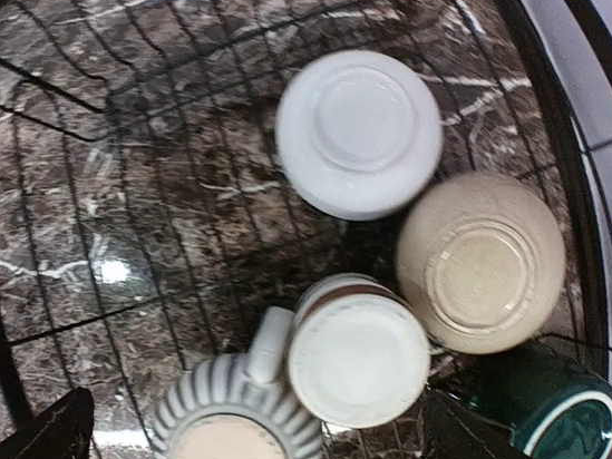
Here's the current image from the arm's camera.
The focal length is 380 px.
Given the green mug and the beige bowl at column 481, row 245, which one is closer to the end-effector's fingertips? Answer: The beige bowl.
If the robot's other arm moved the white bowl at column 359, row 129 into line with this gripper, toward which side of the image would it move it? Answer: Left.
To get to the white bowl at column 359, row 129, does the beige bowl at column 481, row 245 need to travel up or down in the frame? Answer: Up.
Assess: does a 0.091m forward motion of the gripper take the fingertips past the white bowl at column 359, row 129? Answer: No.
